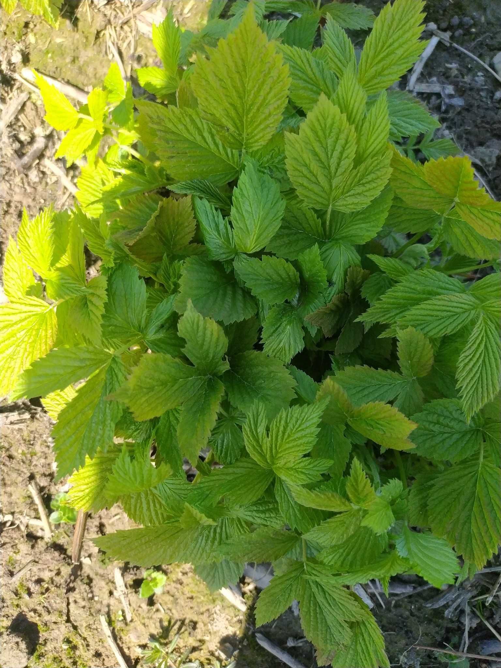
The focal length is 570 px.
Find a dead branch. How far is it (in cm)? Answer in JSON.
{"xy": [40, 508], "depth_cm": 46.6}
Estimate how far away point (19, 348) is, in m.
0.322
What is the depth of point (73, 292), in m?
0.321
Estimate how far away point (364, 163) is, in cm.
29.5
